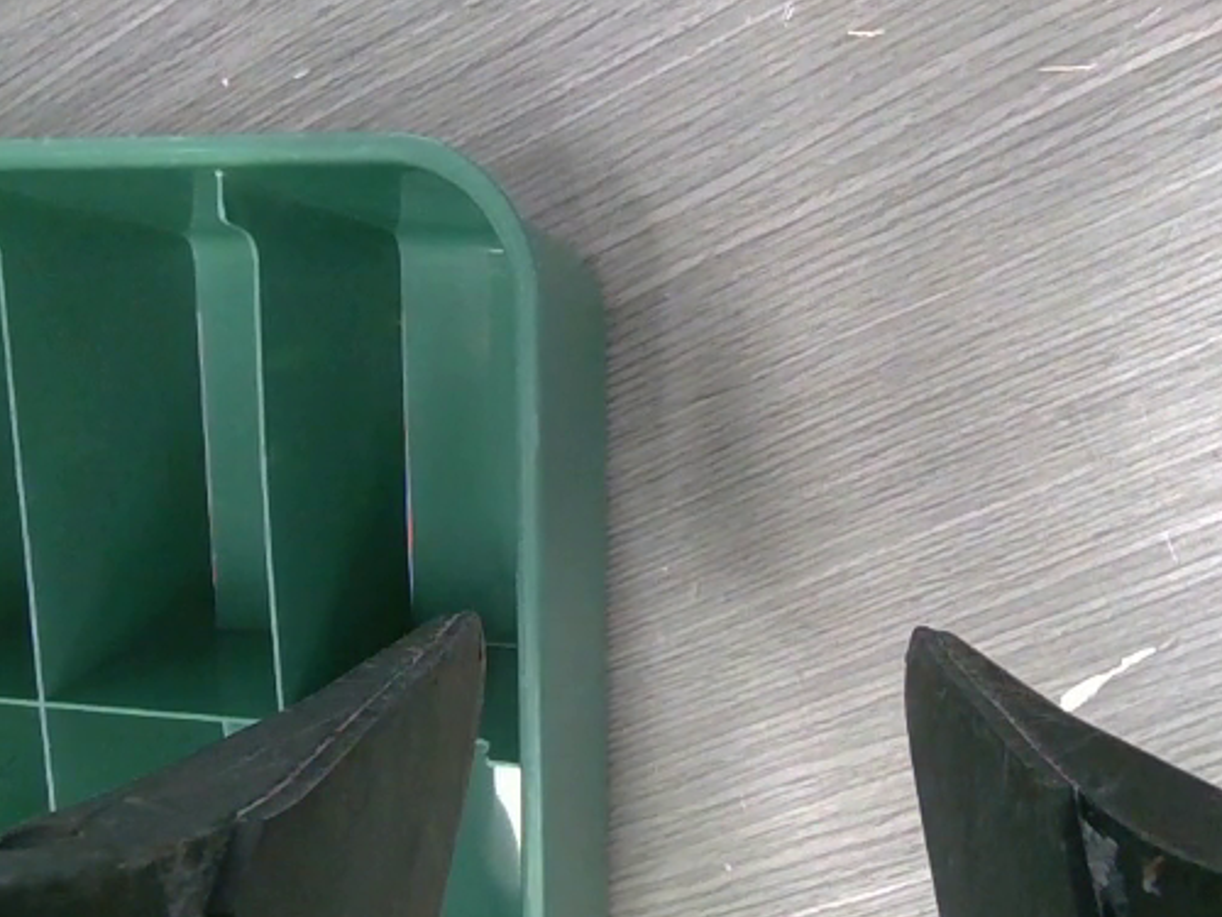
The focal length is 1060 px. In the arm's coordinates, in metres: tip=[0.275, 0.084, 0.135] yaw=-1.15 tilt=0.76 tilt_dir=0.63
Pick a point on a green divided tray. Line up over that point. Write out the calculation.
Green divided tray: pixel (186, 375)
Where the gripper would land: (792, 531)
Gap right in the image ~ -0.163 m
Gap up in the image ~ 0.040 m
Image right, in the arm's axes = (cos(yaw), sin(yaw)) = (cos(-1.15), sin(-1.15)) = (0.408, -0.913)
Image up, in the arm's axes = (-sin(yaw), cos(yaw)) = (0.913, 0.408)
Move = gap right * image right + gap up * image up = -0.163 * (0.408, -0.913) + 0.040 * (0.913, 0.408) = (-0.030, 0.165) m
Target = tip + move = (0.275, 0.084) + (-0.030, 0.165) = (0.245, 0.249) m
Distance to move = sqrt((-0.030)**2 + 0.165**2) = 0.168 m
Lined up before the move (within 0.02 m)? 0.168 >= 0.02, so no
